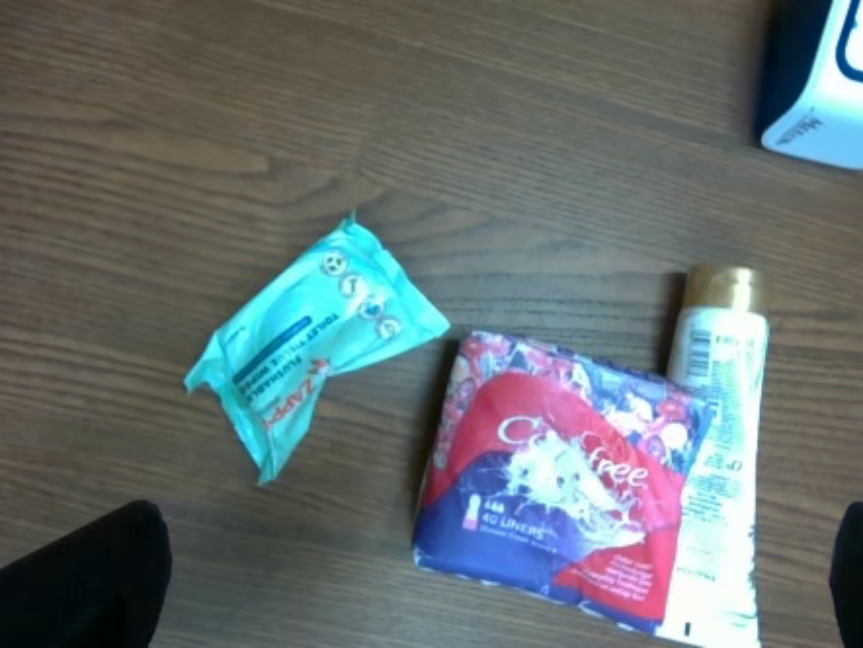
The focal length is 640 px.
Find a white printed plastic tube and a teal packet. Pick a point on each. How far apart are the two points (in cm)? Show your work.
White printed plastic tube: pixel (723, 324), depth ≈ 34.0 cm
Teal packet: pixel (340, 313), depth ≈ 33.0 cm
Difference across the image ≈ 20.3 cm
Depth difference = 34.0 - 33.0 = 1.0 cm
Distance = sqrt(difference across the image^2 + depth difference^2) = sqrt(20.3^2 + 1.0^2) = 20.3 cm
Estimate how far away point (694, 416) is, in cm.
31.5
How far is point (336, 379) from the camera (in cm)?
35.3
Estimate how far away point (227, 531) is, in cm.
33.8
